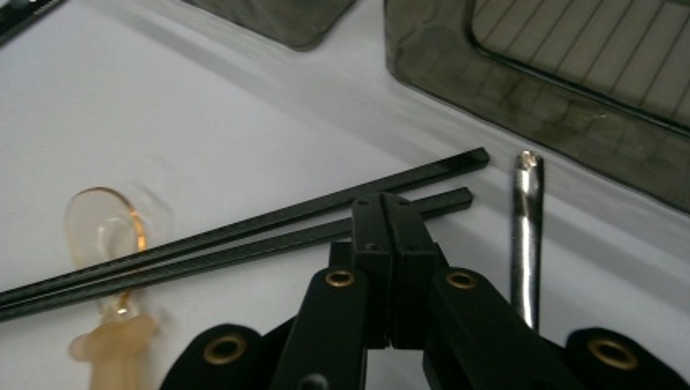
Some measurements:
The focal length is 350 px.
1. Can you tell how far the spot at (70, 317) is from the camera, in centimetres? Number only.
13.0
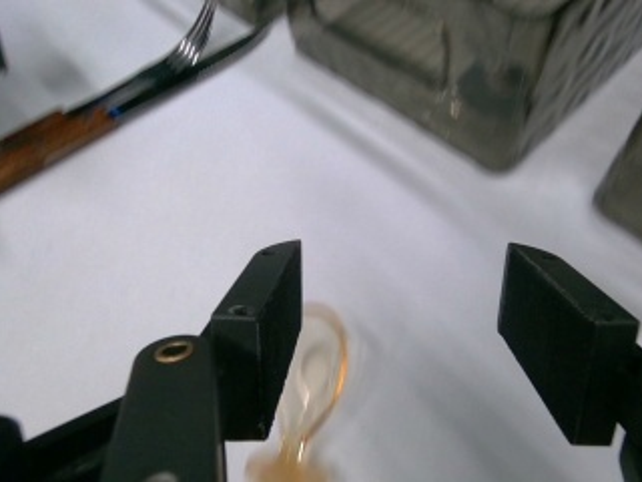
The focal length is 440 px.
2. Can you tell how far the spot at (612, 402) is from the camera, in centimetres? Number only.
6.8
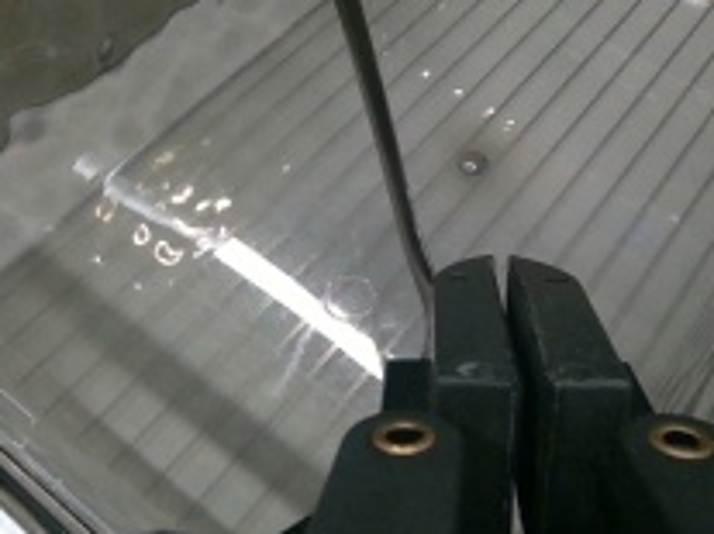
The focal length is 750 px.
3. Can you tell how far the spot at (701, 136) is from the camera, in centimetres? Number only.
21.4
